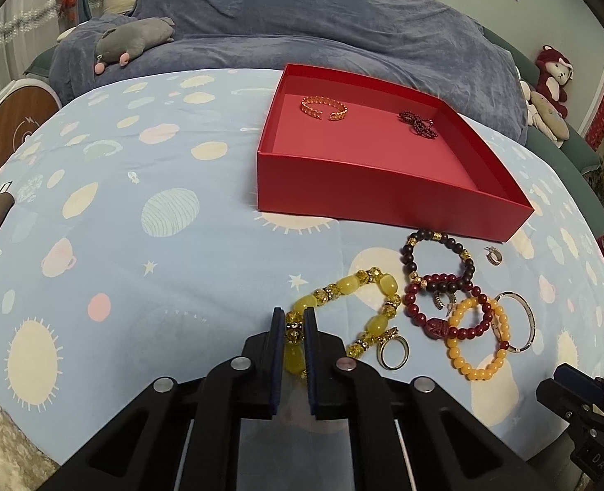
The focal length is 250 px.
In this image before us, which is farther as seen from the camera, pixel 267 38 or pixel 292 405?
pixel 267 38

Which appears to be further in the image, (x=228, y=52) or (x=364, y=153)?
(x=228, y=52)

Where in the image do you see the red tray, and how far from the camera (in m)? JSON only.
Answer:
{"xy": [388, 195], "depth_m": 0.159}

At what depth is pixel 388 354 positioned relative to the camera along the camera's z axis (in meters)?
0.128

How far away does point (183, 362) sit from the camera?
110mm

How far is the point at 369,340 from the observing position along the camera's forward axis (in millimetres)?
129

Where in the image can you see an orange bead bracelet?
(478,340)

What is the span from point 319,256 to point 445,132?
29.5cm

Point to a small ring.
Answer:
[393,352]

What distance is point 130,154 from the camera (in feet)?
0.669

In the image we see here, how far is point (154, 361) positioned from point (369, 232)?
0.525ft

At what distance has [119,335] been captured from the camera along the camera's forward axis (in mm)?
110

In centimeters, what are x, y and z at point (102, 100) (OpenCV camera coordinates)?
(-36.5, -27.2, 30.2)

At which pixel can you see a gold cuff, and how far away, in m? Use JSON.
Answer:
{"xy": [325, 107], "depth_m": 0.296}

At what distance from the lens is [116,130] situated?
0.232 metres

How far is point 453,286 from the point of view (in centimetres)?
15.1

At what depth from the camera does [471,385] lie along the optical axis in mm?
117

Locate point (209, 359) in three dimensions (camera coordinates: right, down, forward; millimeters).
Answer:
(-47, 58, 114)

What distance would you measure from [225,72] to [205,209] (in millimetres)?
363

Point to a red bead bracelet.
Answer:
(445, 307)

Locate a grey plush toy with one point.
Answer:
(134, 38)

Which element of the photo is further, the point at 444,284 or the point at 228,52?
the point at 228,52

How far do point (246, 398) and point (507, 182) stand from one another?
0.281 meters
